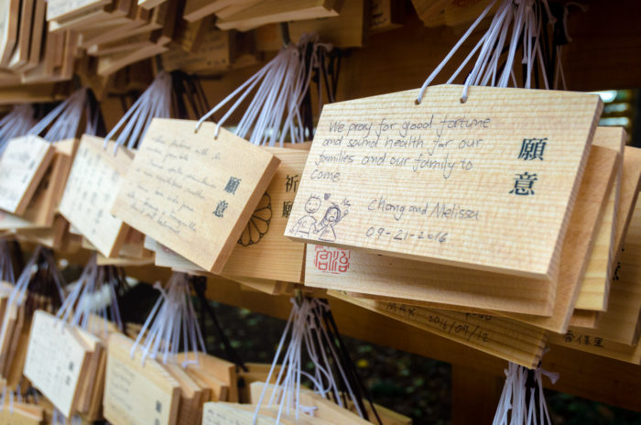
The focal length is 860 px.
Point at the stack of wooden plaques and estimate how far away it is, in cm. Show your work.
Position in the image: (66, 365)
Edges: (38, 310), (94, 419)
Size in the image = √((94 - 38)² + (419 - 310)²) = 123 px
Physical size ≈ 10.6 cm
Depth = focal length × physical size / size in the image = 860 × 10.6 / 123 = 74.1 cm
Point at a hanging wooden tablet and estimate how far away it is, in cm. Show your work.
Position in the image: (448, 176)
Edges: (299, 187), (582, 168)
Size in the image = √((582 - 299)² + (187 - 168)²) = 284 px
Physical size ≈ 12.8 cm
Depth = focal length × physical size / size in the image = 860 × 12.8 / 284 = 38.8 cm
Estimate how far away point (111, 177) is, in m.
0.642
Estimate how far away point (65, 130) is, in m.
0.846
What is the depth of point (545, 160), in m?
0.370
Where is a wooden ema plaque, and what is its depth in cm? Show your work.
Position in the image: (470, 281)
Edges: (305, 284), (591, 240)
Size in the image = √((591 - 305)² + (284 - 240)²) = 289 px
Physical size ≈ 13.4 cm
Depth = focal length × physical size / size in the image = 860 × 13.4 / 289 = 39.9 cm
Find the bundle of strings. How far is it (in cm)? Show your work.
Position in the image: (278, 95)
Edges: (240, 136), (326, 44)
Size in the image = √((326 - 240)² + (136 - 44)²) = 126 px
Physical size ≈ 8.5 cm
Depth = focal length × physical size / size in the image = 860 × 8.5 / 126 = 58.0 cm
